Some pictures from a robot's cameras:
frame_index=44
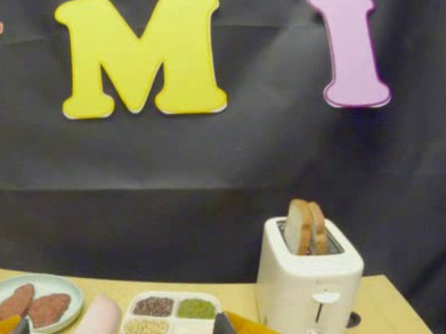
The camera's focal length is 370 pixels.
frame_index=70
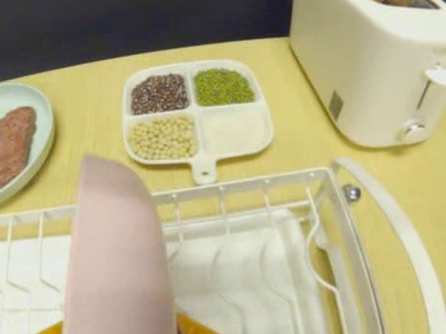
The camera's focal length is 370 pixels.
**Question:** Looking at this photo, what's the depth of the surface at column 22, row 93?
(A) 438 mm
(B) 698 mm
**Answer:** A

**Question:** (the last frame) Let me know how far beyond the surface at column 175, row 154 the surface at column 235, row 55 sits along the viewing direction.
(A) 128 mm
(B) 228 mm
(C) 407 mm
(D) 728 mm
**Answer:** A

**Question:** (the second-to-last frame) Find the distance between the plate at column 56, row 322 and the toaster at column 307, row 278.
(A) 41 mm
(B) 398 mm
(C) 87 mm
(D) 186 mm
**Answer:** B

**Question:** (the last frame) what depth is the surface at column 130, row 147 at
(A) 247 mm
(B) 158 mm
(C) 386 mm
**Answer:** C

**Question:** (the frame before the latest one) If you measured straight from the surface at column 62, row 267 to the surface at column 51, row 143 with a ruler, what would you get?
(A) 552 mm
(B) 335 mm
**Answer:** B

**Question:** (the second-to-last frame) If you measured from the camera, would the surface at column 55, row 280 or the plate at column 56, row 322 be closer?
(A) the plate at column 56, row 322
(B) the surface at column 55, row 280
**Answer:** A

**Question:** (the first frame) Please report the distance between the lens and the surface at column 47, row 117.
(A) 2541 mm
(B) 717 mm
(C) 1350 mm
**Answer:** B

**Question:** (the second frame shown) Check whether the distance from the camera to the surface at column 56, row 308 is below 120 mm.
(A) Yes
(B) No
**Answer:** B

